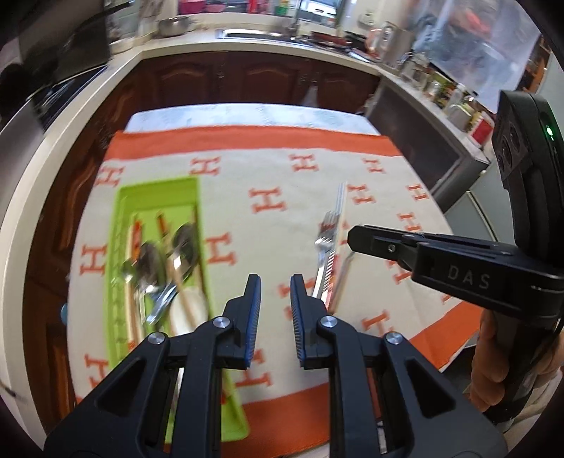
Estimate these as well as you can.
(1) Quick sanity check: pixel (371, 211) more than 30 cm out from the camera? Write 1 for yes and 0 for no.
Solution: 1
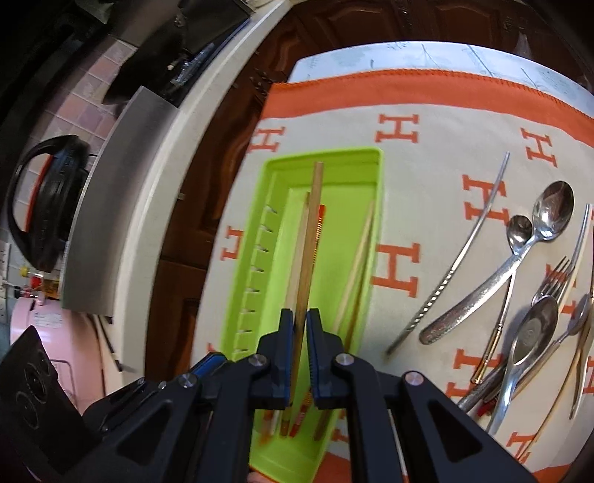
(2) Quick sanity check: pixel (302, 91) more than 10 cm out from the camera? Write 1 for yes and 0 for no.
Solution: 1
